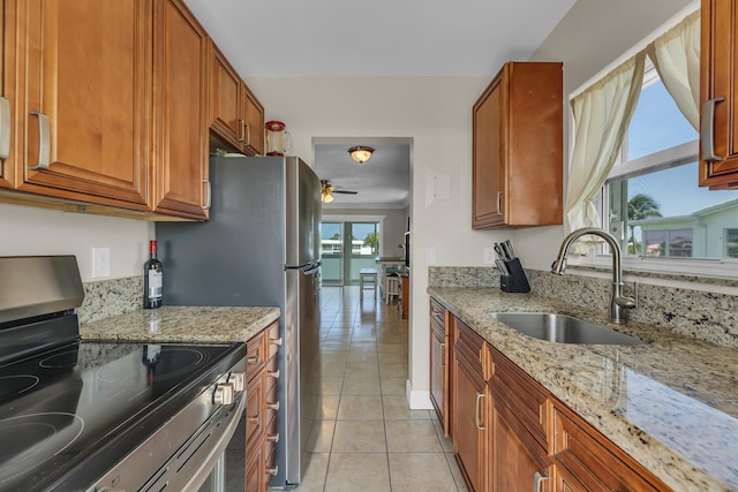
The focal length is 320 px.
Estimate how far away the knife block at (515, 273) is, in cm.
208.6
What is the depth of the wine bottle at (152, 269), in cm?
150.9
